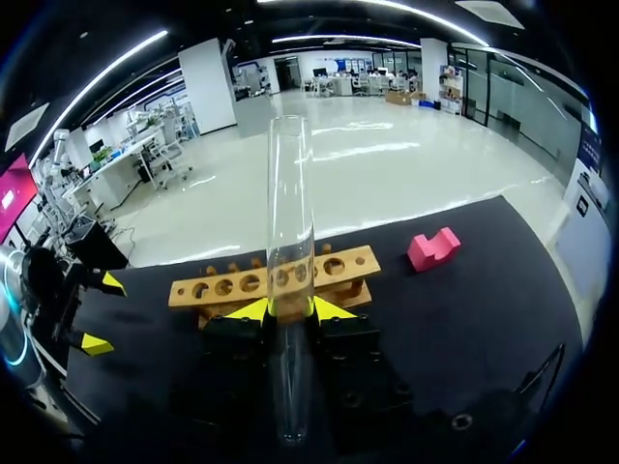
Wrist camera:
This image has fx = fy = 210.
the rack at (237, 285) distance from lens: 201 millimetres
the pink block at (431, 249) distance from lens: 249 millimetres
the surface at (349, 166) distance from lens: 2170 millimetres
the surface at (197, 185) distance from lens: 2332 millimetres
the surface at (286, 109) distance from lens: 4382 millimetres
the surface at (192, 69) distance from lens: 3146 millimetres
